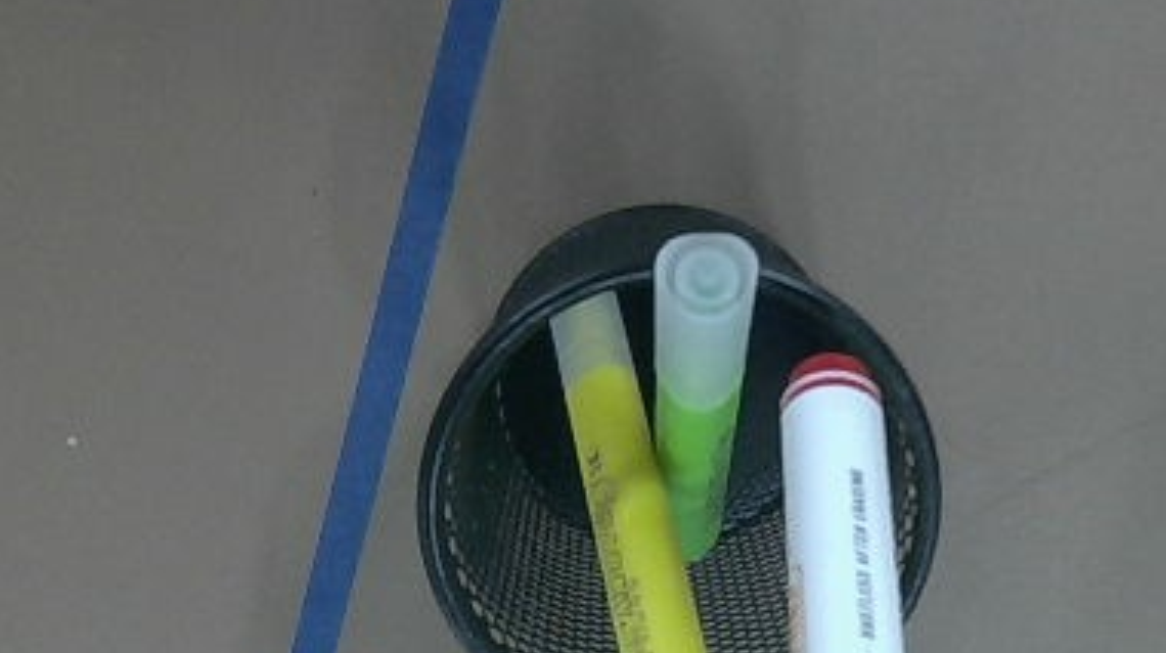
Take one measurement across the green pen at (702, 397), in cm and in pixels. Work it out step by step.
Actual span ≈ 1.3 cm
Edge pixels: (658, 397), (737, 397)
Apparent span = 737 − 658 = 79 px
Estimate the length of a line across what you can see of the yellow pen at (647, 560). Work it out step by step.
Actual span ≈ 1.3 cm
Edge pixels: (601, 572), (678, 553)
Apparent span = √((678 − 601)² + (572 − 553)²) = 79 px
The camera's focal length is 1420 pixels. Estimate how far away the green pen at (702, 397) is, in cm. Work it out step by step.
Distance from the camera = focal length × actual span / apparent span = 1420 × 1.3 / 79 = 23.4 cm
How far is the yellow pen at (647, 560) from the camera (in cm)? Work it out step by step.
Distance from the camera = focal length × actual span / apparent span = 1420 × 1.3 / 79 = 23.4 cm
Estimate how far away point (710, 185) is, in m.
0.320
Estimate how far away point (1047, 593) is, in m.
0.361
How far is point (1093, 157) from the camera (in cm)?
32.8
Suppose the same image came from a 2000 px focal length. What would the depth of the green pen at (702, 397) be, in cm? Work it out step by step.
Distance from the camera = focal length × actual span / apparent span = 2000 × 1.3 / 79 = 32.9 cm
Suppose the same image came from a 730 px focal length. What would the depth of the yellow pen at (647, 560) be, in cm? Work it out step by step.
Distance from the camera = focal length × actual span / apparent span = 730 × 1.3 / 79 = 12.0 cm
